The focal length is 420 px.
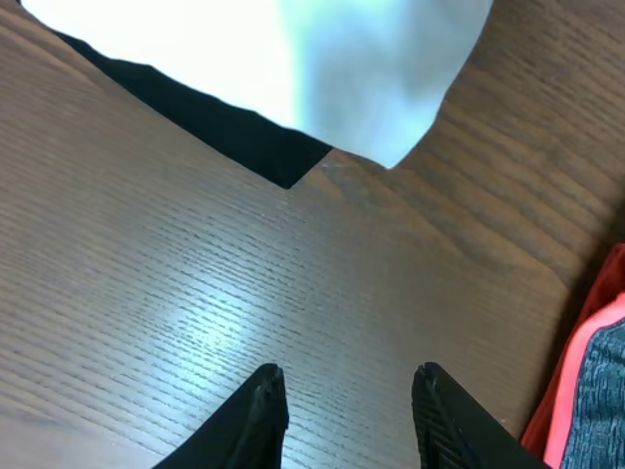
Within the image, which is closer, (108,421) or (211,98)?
(211,98)

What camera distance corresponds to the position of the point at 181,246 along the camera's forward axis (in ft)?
0.767

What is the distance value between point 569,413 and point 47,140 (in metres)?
0.301

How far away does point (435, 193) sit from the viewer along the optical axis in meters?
0.227

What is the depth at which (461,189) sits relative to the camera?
0.226 meters

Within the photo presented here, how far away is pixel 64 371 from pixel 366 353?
0.169 meters

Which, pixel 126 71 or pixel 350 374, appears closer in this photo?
pixel 126 71

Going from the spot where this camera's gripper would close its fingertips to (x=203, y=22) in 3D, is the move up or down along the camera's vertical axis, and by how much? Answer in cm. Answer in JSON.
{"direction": "up", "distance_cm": 11.3}

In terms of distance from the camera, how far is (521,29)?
0.694ft

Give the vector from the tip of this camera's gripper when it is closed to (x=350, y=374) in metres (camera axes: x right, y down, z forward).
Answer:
(0.015, 0.048, 0.151)

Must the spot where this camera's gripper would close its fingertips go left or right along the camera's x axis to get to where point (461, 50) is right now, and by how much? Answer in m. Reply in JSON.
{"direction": "right", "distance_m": 0.050}

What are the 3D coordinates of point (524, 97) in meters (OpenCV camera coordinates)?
(0.114, -0.074, 0.217)

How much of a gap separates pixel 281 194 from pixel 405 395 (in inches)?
5.45

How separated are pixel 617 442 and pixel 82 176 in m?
0.318

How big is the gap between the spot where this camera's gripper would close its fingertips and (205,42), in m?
0.138

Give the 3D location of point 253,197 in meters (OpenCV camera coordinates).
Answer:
(-0.031, -0.020, 0.229)

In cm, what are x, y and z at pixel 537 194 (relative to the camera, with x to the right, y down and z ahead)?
(12.6, -2.2, 22.6)

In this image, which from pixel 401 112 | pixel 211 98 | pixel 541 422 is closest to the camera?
pixel 401 112

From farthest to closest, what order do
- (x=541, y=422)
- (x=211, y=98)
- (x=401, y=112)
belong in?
(x=541, y=422)
(x=211, y=98)
(x=401, y=112)

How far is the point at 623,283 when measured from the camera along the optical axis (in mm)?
207

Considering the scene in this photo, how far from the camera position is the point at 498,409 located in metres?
0.249

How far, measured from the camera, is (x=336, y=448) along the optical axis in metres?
0.254

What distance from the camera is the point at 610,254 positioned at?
0.227m

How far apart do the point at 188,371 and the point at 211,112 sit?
0.143 meters

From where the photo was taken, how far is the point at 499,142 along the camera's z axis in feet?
0.727

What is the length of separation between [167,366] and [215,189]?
0.343 feet

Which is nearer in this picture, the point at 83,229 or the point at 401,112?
the point at 401,112
